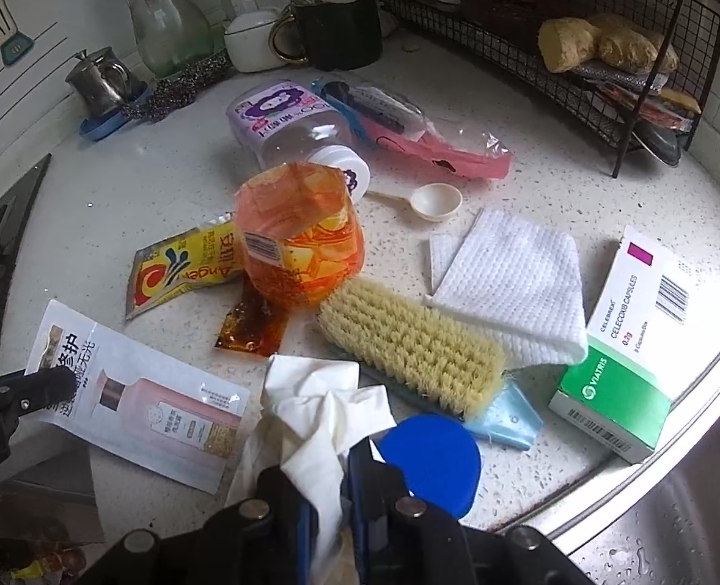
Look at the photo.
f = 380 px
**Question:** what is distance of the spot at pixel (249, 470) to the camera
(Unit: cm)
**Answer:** 9.6 centimeters

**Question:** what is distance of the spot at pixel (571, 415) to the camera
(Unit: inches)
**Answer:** 5.7 inches

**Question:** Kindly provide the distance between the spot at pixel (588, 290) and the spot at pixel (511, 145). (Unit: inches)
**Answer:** 5.2 inches

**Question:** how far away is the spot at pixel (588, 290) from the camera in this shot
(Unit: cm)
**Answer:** 18.8 centimeters

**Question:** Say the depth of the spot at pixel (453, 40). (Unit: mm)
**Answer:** 335 millimeters

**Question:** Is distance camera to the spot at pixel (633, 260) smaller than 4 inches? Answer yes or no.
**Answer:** no

